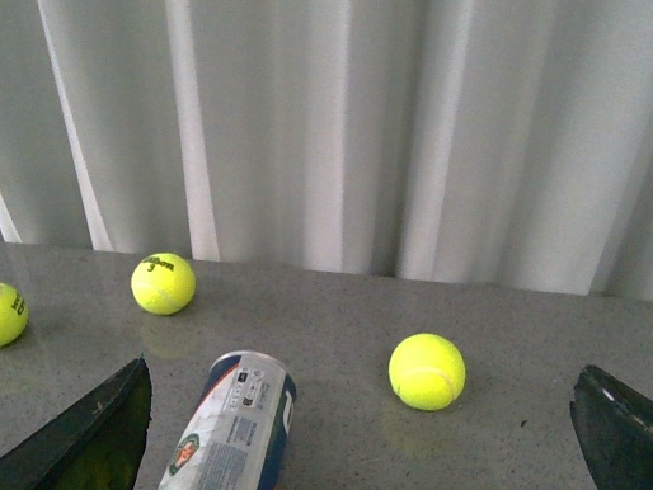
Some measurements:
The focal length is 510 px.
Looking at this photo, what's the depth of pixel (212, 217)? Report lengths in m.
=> 0.650 m.
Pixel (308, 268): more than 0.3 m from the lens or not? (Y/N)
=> Y.
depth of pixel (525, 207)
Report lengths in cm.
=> 62.9 cm.
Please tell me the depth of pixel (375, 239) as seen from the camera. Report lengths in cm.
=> 67.5 cm.
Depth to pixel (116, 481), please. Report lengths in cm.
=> 8.4 cm.
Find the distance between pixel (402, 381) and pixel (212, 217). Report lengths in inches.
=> 13.2 in.
